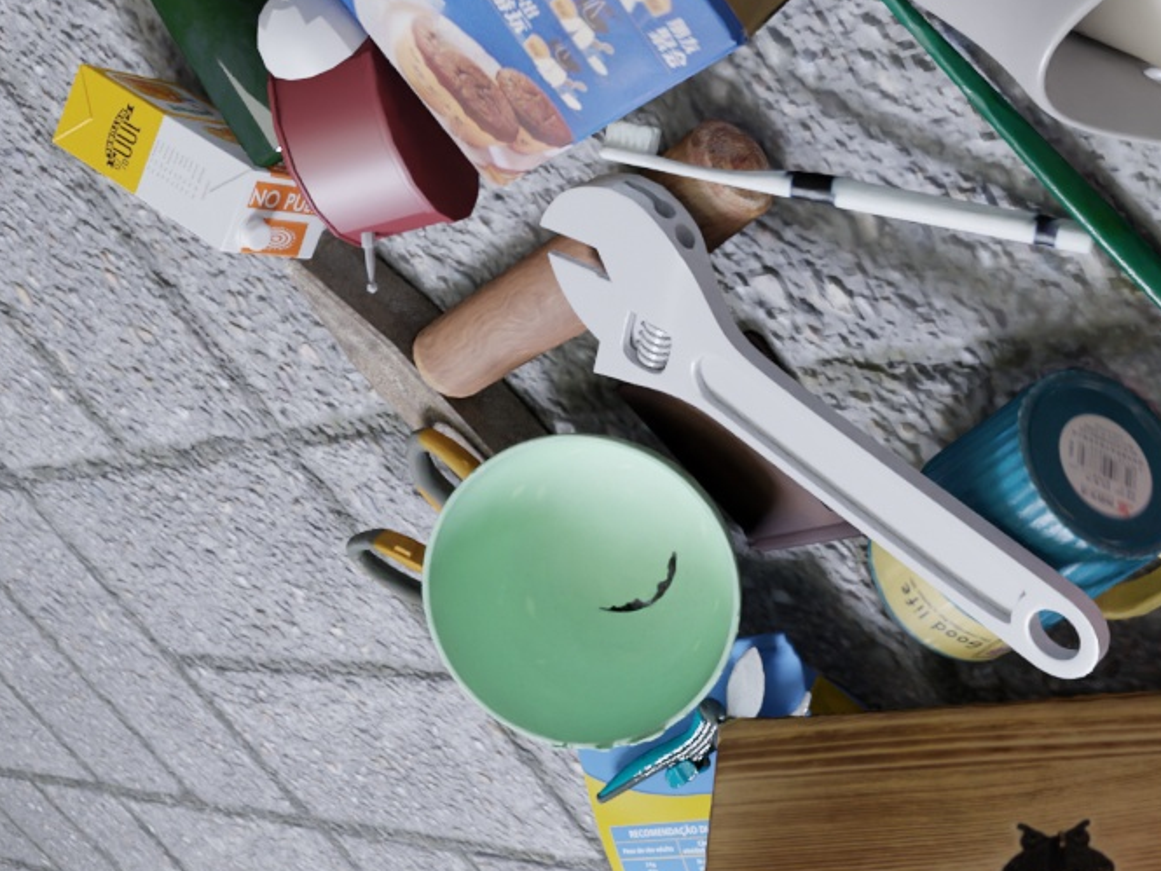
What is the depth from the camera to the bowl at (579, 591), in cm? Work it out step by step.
Edges: (420, 591), (741, 591)
Physical span across the view ≈ 15.4 cm
Span in the image = 741 - 420 = 321 px
Focal length ≈ 1600 px
Distance = focal length × physical span / span in the image = 1600 × 15.4 / 321 = 76.8 cm
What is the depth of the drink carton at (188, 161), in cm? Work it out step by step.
Edges: (72, 84), (317, 248)
Physical span across the view ≈ 13.8 cm
Span in the image = √((317 - 72)² + (248 - 84)²) = 295 px
Distance = focal length × physical span / span in the image = 1600 × 13.8 / 295 = 74.8 cm
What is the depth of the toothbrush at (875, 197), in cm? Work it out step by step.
Edges: (604, 137), (1093, 246)
Physical span across the view ≈ 18.2 cm
Span in the image = √((1093 - 604)² + (246 - 137)²) = 501 px
Distance = focal length × physical span / span in the image = 1600 × 18.2 / 501 = 58.1 cm
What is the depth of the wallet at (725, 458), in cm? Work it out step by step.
Edges: (619, 387), (823, 543)
Physical span across the view ≈ 11.9 cm
Span in the image = √((823 - 619)² + (543 - 387)²) = 257 px
Distance = focal length × physical span / span in the image = 1600 × 11.9 / 257 = 74.1 cm
